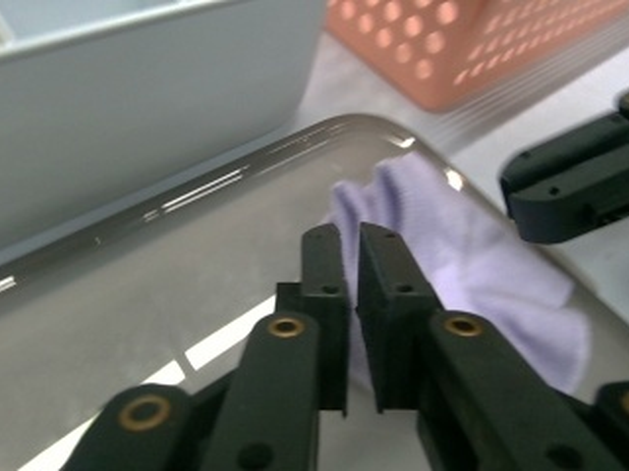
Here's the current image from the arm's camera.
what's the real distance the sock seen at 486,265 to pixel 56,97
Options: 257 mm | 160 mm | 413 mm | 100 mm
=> 160 mm
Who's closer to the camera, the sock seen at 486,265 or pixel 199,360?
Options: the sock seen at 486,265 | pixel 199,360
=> pixel 199,360
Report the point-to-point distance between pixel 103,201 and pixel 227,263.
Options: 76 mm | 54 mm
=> 54 mm
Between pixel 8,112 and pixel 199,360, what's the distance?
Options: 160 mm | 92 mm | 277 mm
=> 92 mm
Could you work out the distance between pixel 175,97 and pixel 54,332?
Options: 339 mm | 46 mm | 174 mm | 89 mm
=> 89 mm
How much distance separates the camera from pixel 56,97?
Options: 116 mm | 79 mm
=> 116 mm
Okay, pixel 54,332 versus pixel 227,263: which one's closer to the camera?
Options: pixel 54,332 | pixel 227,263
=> pixel 54,332
